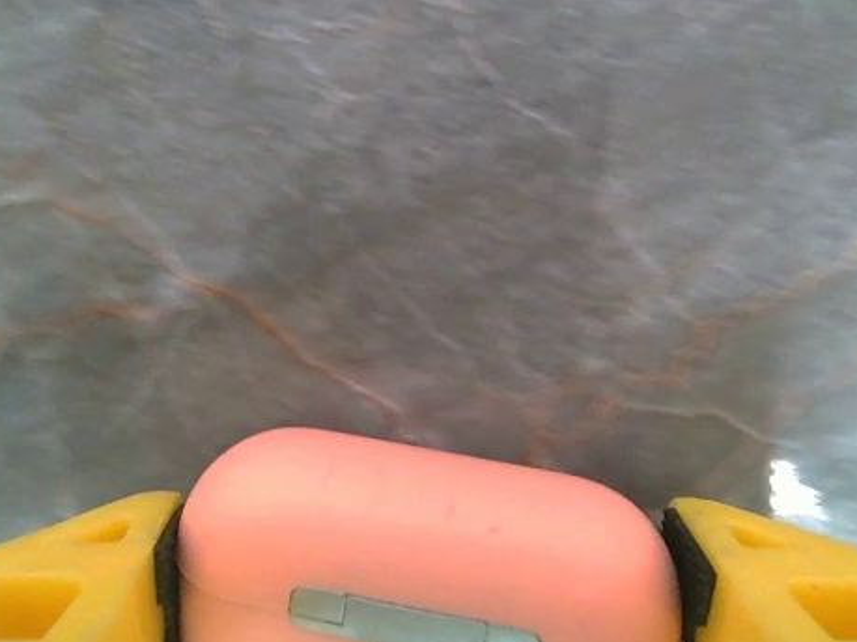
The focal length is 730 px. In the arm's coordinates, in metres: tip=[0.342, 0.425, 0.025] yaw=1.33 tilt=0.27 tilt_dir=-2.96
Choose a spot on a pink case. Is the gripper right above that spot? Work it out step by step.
Pink case: pixel (426, 529)
Where the gripper would land: (436, 535)
Offset right in the picture ≈ 0.001 m
Offset up in the picture ≈ 0.010 m
Picture right, in the arm's axes = (cos(yaw), sin(yaw)) = (cos(1.33), sin(1.33)) = (0.238, 0.971)
Picture up, in the arm's axes = (-sin(yaw), cos(yaw)) = (-0.971, 0.238)
Move = offset right × picture right + offset up × picture up = 0.001 × (0.238, 0.971) + 0.010 × (-0.971, 0.238) = (-0.009, 0.003) m
New position = tip + move = (0.342, 0.425) + (-0.009, 0.003) = (0.333, 0.428) m
Distance to move = √((-0.009)² + 0.003²) = 0.009 m
Lined up (within 0.02 m)? 0.009 < 0.02, so yes
